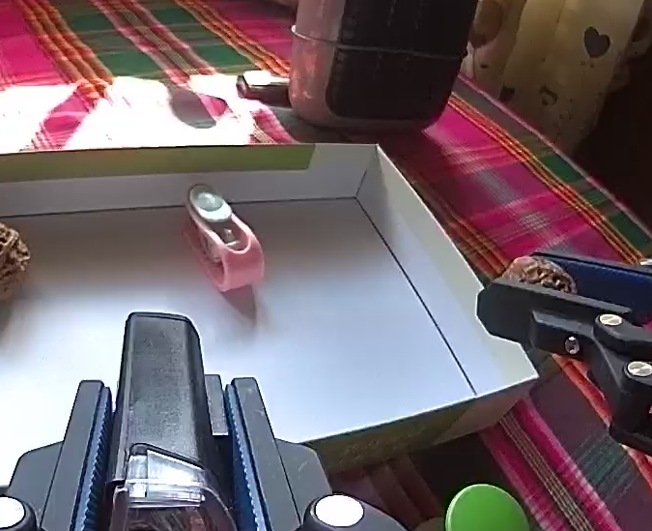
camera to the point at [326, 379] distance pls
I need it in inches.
About 9.2 inches

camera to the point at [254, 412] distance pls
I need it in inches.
About 4.1 inches

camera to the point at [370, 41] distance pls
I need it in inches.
About 13.1 inches

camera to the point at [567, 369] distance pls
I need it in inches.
About 11.3 inches

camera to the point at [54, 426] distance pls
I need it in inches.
About 7.1 inches

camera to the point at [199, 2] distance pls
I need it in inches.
About 19.6 inches

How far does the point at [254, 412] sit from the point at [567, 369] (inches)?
About 9.1 inches

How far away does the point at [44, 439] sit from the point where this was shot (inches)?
About 6.8 inches

